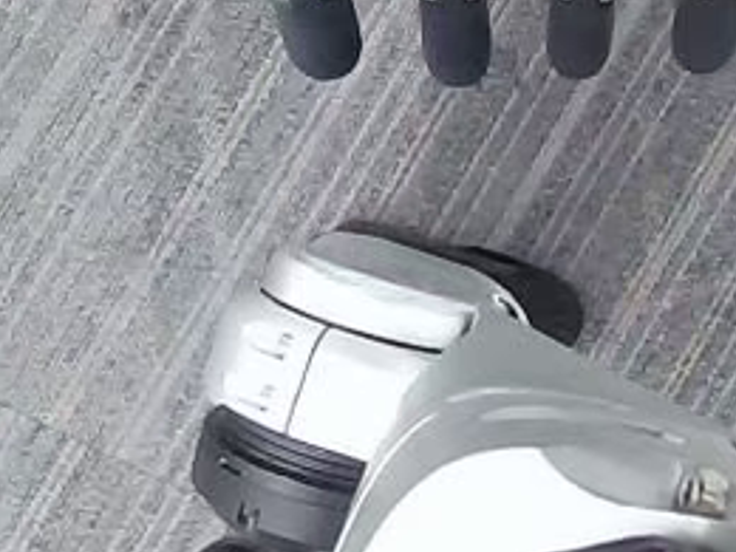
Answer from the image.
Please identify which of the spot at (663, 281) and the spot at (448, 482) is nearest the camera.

spot at (448, 482)

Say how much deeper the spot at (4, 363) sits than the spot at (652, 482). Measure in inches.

20.0

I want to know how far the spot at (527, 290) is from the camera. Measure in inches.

22.1

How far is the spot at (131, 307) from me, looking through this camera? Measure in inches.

24.1

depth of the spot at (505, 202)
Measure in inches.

22.4

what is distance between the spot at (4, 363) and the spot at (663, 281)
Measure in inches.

16.7

